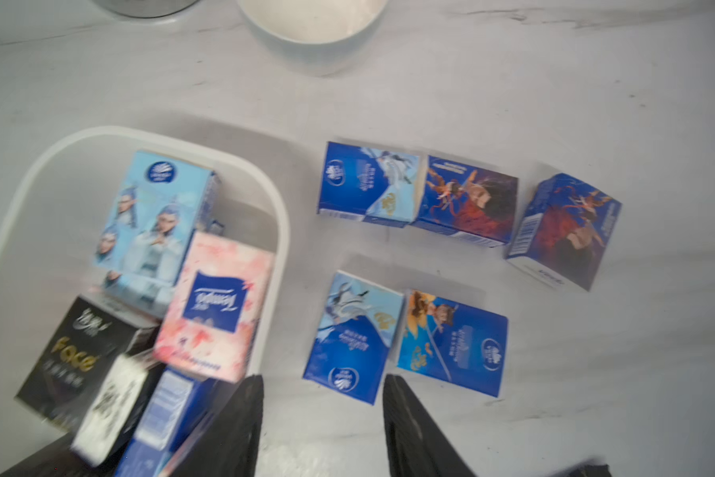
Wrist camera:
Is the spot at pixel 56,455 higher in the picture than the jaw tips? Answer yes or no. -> No.
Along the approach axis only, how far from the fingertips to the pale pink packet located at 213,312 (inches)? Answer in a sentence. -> The approach-axis offset between the TCP and the pale pink packet located at 213,312 is 2.3 in.
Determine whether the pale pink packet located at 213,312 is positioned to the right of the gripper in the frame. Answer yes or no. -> No.
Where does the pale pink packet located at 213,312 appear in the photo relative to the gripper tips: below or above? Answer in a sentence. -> In the photo, the pale pink packet located at 213,312 is above the gripper tips.
